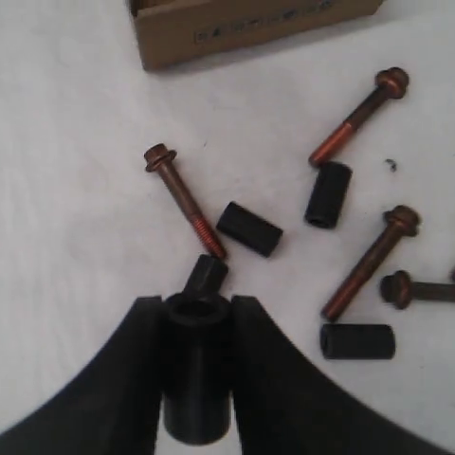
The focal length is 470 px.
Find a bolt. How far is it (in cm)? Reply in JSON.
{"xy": [393, 80], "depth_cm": 24.0}
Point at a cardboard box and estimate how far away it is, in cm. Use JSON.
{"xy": [176, 30], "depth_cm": 23.5}
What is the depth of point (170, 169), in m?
0.24
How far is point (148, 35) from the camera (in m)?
0.23
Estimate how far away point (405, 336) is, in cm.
22.8
